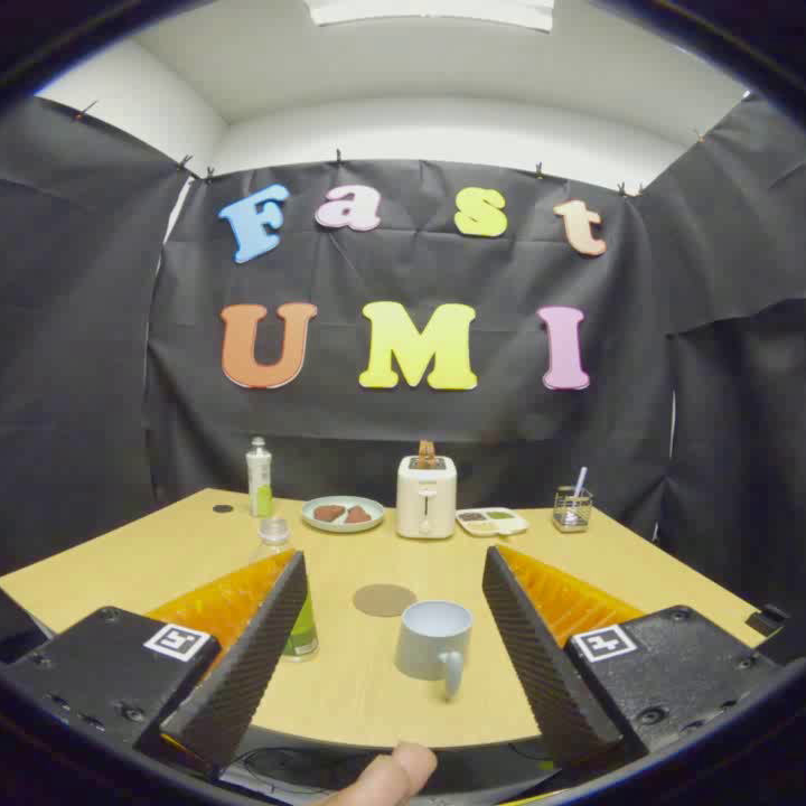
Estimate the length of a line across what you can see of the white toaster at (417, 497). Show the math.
True span ≈ 12.5 cm
Opposite edges: (396, 497), (455, 497)
Span in the image = 455 - 396 = 59 px
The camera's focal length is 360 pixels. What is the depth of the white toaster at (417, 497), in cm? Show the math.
Distance from the camera = focal length · true span / span in the image = 360 · 12.5 / 59 = 76.3 cm
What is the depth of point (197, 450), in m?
1.067
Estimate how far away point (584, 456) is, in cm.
106.4
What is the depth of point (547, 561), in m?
0.596
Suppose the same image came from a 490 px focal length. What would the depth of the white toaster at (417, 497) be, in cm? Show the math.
Distance from the camera = focal length · true span / span in the image = 490 · 12.5 / 59 = 103.8 cm
